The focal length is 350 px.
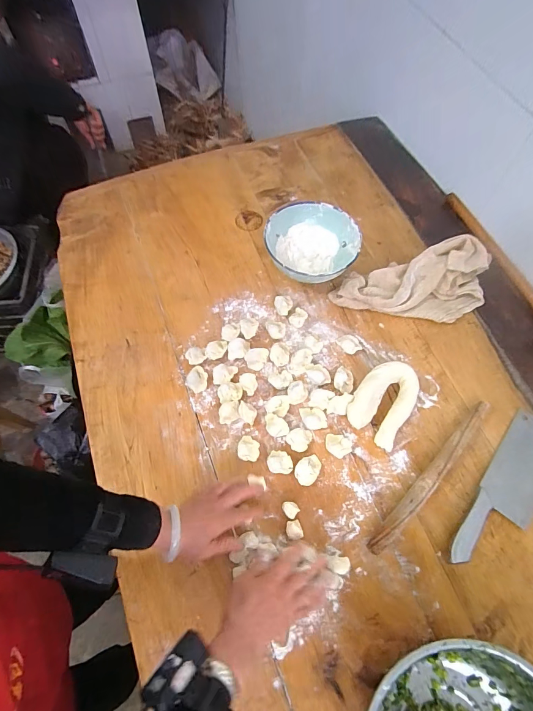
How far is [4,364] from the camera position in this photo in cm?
136.6

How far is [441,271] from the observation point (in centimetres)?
71.0

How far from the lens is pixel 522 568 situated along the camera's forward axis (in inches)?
18.29

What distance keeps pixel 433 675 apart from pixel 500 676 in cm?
7.9

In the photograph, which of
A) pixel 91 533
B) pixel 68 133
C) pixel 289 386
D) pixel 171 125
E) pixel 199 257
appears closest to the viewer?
pixel 91 533

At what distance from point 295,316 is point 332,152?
50.6 centimetres

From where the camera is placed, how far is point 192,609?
447 mm

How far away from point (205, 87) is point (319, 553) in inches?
87.47

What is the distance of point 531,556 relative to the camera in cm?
47.2

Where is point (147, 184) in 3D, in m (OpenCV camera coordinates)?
(-0.263, -0.364, 0.864)

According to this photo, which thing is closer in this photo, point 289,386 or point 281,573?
point 281,573

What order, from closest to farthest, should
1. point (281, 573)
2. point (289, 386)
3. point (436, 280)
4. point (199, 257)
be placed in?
point (281, 573), point (289, 386), point (436, 280), point (199, 257)

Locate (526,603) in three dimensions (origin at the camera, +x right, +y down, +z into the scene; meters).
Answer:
(0.372, 0.355, 0.442)

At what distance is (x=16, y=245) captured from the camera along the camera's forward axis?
4.288ft

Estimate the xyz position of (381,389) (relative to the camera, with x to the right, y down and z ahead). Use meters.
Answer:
(0.193, 0.064, 0.583)

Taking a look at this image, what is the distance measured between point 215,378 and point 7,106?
1.281m

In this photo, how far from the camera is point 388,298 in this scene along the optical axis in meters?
0.664

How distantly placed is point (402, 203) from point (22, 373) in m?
1.022

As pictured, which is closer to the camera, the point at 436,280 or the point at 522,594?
the point at 522,594

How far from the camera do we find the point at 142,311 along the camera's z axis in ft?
2.348

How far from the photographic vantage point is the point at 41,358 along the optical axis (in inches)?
39.02

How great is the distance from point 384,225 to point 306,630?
0.786 meters

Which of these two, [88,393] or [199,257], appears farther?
[199,257]
